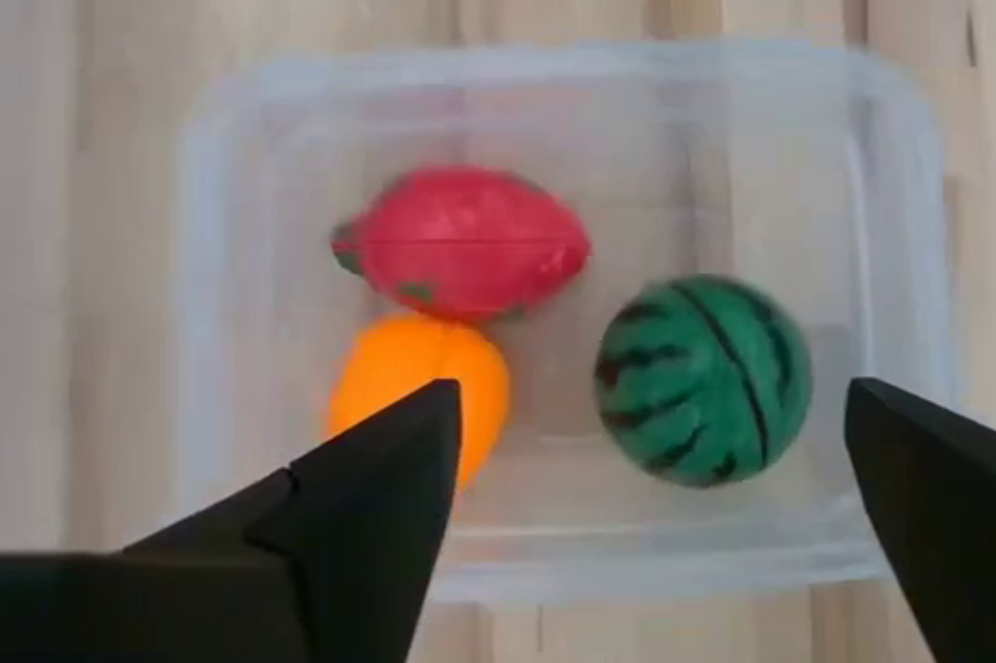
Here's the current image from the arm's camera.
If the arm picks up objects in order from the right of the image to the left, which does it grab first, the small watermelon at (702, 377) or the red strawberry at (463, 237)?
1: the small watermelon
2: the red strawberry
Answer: 1
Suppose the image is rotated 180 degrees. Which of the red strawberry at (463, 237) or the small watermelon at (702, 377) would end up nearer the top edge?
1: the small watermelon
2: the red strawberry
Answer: 1
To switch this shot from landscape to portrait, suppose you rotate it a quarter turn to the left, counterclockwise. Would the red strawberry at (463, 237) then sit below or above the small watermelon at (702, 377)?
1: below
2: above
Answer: 1
